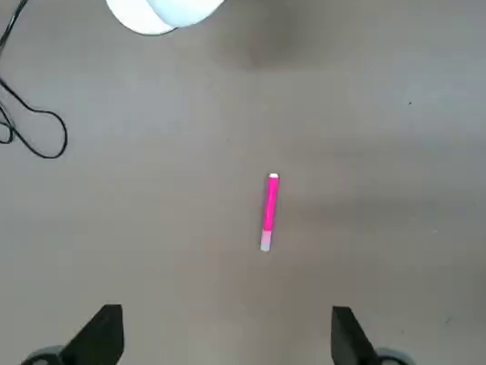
On which side, left or right, of the fingers is the pink marker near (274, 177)? -> Right
From the end effector's own viewpoint, up or down to point at the pink marker? -> Up
